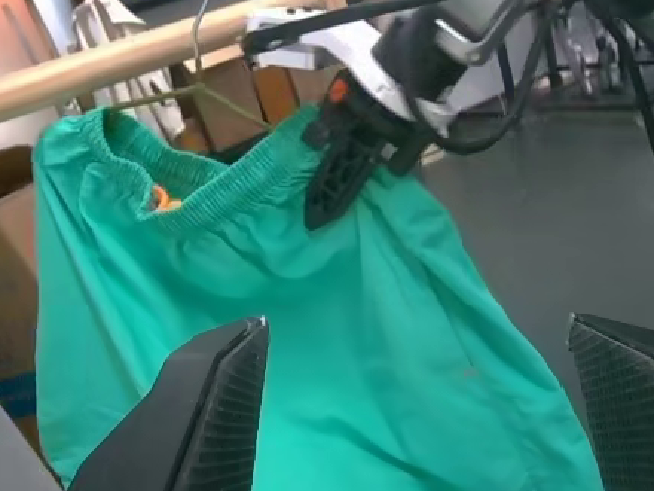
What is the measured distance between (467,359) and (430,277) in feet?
0.175

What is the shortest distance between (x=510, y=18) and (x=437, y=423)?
0.228m

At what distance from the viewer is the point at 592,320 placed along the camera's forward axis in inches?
4.00

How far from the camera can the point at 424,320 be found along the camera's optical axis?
1.134 feet

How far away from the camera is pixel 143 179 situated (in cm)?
36.5

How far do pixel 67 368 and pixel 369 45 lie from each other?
0.269 metres

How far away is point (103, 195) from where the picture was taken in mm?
372

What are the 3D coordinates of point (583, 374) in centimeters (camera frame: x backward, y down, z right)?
(-10.3, 2.4, 4.7)

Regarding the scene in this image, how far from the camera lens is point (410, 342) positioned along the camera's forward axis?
0.349 metres

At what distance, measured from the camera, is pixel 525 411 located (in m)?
0.325

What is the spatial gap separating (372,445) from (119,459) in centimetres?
32.5

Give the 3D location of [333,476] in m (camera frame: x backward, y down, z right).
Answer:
(-0.366, 0.148, 0.004)

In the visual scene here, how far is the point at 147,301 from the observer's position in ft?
1.245

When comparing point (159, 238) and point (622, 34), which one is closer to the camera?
point (622, 34)

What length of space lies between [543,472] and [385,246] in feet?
0.534

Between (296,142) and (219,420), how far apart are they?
0.912 feet

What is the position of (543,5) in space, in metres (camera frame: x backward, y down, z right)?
(-0.296, -0.122, 0.110)

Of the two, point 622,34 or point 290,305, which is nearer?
point 622,34

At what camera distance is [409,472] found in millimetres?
362

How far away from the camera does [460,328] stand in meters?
0.340
